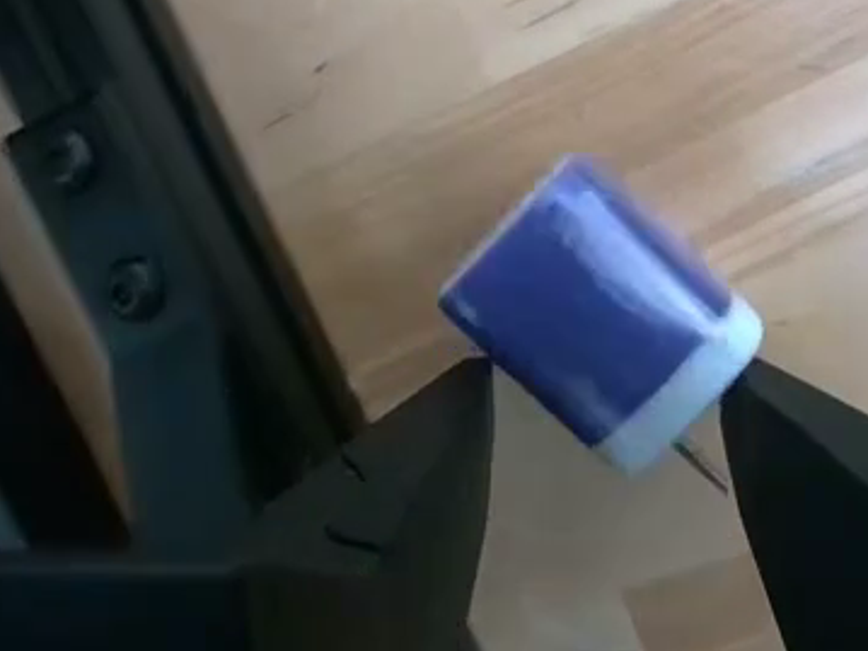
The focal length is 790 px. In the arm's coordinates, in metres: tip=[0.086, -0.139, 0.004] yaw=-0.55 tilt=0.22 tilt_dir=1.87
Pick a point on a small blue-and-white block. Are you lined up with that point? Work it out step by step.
Small blue-and-white block: pixel (595, 310)
Spot straight below the gripper: (613, 385)
Gap right in the image ≈ 0.000 m
Gap up in the image ≈ 0.016 m
Image right, in the arm's axes = (cos(yaw), sin(yaw)) = (cos(-0.55), sin(-0.55)) = (0.853, -0.523)
Image up, in the arm's axes = (-sin(yaw), cos(yaw)) = (0.523, 0.853)
Move = gap right × image right + gap up × image up = 0.000 × (0.853, -0.523) + 0.016 × (0.523, 0.853) = (0.008, 0.014) m
Target = tip + move = (0.086, -0.139) + (0.008, 0.014) = (0.094, -0.125) m
Distance to move = √(0.008² + 0.014²) = 0.016 m
Lined up (within 0.02 m)? 0.016 < 0.02, so yes
